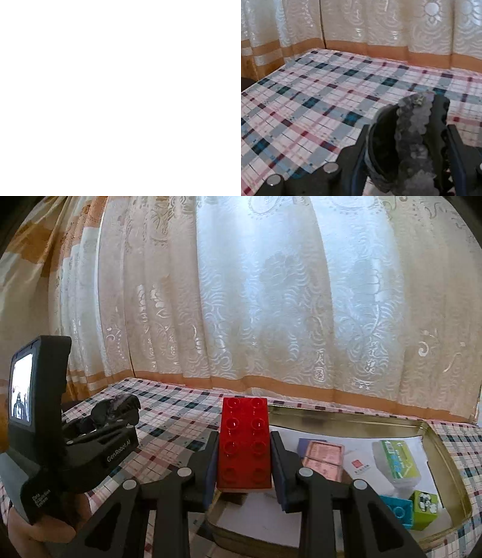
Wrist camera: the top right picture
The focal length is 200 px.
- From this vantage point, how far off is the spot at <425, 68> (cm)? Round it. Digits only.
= 35
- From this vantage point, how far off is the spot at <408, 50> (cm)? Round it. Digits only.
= 37
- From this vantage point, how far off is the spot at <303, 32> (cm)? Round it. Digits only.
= 50
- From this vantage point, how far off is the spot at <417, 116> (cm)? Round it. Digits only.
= 10
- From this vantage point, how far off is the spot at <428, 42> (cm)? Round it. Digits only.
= 34
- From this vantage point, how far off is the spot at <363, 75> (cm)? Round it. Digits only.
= 36
